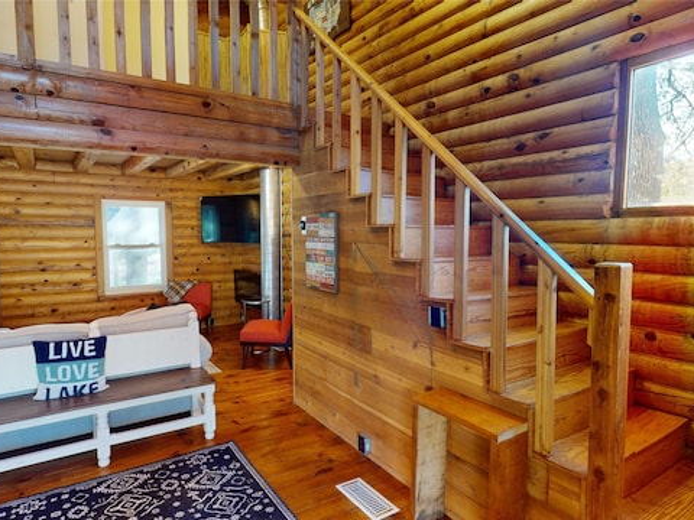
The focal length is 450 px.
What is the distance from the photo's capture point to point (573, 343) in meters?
2.54

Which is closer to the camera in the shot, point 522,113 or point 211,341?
point 522,113

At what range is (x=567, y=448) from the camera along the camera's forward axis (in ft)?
6.70

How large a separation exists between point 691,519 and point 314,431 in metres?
2.26

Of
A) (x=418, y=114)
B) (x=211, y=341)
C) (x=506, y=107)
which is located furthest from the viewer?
(x=211, y=341)

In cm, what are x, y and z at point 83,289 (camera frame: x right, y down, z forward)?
(-374, 42, 614)

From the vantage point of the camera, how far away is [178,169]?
5.89m

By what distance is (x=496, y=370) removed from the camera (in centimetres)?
213

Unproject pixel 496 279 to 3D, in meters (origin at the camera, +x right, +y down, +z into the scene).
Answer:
(0.67, 0.09, 2.04)

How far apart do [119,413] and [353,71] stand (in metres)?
2.90

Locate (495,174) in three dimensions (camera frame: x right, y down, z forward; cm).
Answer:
(105, -61, 322)

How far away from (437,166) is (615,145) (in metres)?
1.41

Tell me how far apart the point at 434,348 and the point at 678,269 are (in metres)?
1.28

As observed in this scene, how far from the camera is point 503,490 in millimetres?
1950

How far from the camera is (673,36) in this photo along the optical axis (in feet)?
7.60

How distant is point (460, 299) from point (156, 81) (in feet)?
7.85

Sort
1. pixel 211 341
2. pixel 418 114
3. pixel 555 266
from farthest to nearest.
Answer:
1. pixel 211 341
2. pixel 418 114
3. pixel 555 266

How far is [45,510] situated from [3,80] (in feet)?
8.02

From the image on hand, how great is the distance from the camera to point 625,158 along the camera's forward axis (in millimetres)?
2543

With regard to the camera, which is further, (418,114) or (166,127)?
(418,114)

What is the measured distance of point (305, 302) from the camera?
369 centimetres

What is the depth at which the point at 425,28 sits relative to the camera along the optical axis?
12.2 ft

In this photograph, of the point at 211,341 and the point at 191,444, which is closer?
the point at 191,444
